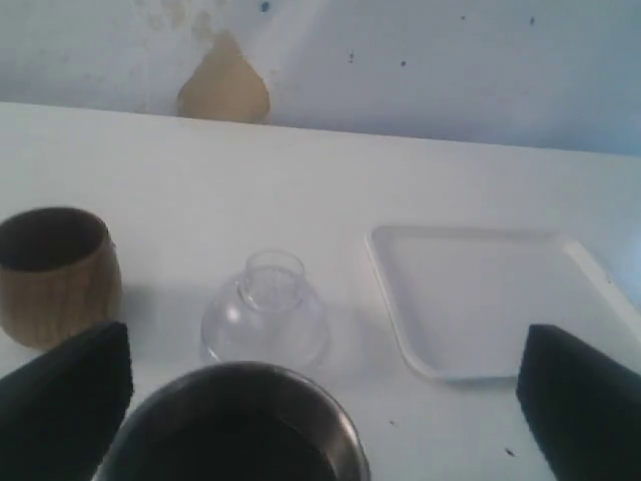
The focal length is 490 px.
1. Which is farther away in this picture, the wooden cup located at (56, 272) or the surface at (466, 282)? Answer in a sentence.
The more distant is the surface at (466, 282).
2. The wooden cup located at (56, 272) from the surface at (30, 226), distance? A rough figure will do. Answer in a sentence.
My estimate is 5cm.
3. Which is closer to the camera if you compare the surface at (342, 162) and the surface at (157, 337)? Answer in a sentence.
The surface at (157, 337) sits closer.
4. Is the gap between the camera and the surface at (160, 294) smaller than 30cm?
No
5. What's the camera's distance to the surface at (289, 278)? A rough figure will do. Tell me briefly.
Estimated at 33cm.
